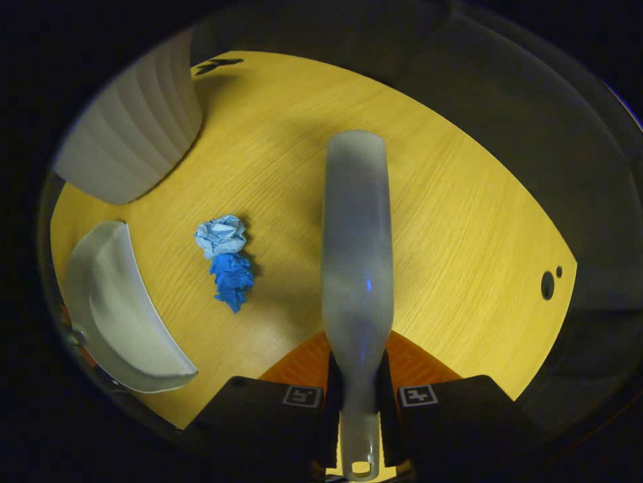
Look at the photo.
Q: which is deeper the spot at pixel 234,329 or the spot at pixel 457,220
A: the spot at pixel 457,220
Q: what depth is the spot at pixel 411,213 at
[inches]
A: 8.6 in
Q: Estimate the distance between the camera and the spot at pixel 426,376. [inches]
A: 2.8 in
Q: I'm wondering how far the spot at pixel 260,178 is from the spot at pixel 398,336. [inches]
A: 8.2 in
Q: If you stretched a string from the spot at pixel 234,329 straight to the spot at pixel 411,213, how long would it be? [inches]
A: 9.1 in
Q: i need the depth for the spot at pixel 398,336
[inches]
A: 4.4 in
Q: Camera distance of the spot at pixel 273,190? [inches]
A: 8.4 in
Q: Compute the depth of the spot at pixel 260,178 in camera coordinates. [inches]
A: 8.5 in
